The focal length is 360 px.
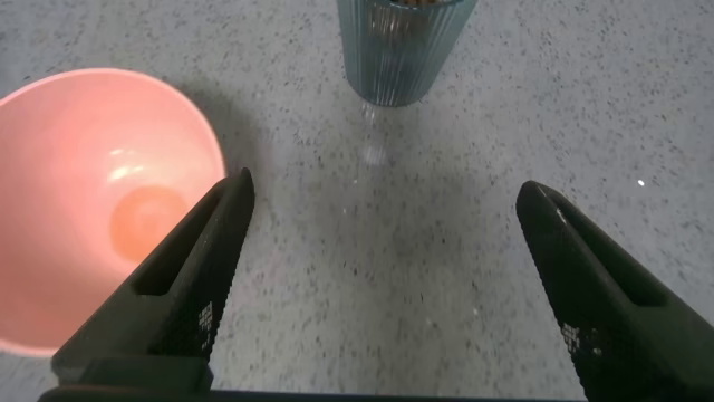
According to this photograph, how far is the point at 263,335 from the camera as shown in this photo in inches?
9.20

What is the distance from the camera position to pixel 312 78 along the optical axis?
0.278 meters

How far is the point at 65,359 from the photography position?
0.062 metres

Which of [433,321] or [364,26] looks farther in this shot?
[433,321]

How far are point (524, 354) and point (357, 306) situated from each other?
113 mm

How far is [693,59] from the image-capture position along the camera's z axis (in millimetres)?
288

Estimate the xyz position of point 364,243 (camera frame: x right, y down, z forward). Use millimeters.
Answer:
(7, 27, 249)

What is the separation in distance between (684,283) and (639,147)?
100mm

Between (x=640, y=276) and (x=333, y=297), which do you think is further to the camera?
(x=333, y=297)

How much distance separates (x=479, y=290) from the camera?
24.3cm

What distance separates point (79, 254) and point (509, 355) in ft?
0.926

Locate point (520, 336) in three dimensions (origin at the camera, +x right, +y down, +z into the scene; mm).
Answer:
(109, 86, 236)

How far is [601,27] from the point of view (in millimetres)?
294

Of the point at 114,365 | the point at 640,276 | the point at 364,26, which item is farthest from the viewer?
the point at 364,26

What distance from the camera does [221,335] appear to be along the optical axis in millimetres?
234

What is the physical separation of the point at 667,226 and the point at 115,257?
0.381 meters

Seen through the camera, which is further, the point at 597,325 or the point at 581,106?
the point at 581,106

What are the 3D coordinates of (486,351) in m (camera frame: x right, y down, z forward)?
(0.086, 0.095, 0.234)

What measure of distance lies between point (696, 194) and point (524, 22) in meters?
0.182

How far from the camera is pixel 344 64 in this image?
261 mm

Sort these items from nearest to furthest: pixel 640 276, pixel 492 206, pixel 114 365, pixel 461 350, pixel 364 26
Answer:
pixel 114 365 < pixel 640 276 < pixel 364 26 < pixel 461 350 < pixel 492 206

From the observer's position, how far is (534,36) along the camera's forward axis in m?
0.291

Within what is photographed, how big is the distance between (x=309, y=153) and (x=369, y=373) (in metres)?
0.154
